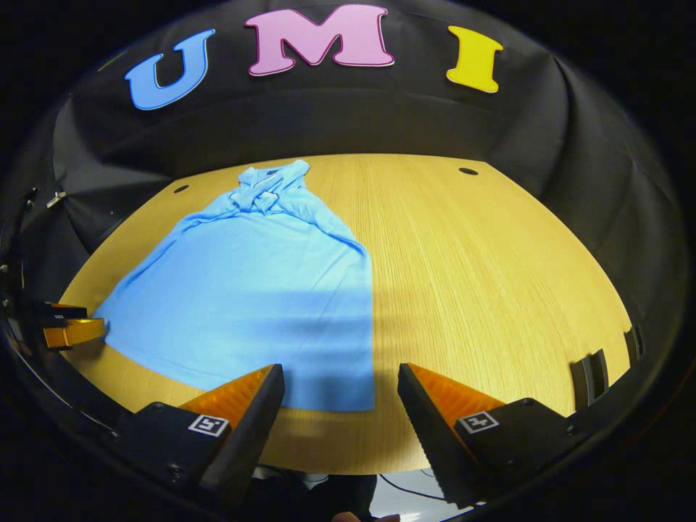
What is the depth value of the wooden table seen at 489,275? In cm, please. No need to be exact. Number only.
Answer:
23
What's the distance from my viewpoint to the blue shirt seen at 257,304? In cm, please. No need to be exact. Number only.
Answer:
21
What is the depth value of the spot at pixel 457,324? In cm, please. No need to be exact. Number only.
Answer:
19
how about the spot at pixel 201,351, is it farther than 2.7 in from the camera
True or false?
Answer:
True.
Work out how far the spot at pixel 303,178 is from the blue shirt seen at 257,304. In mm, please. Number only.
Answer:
377
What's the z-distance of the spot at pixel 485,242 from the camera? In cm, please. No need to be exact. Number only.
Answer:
28
